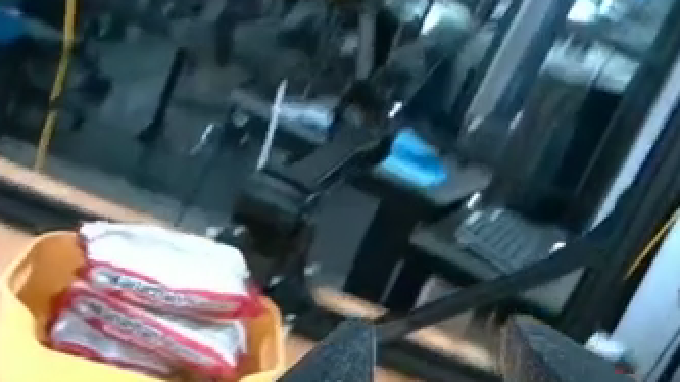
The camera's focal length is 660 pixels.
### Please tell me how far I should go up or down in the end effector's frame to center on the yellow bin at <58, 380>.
0.199 m down.

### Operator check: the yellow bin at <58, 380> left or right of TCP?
Left.

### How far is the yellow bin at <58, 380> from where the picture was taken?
Approximately 0.451 m.

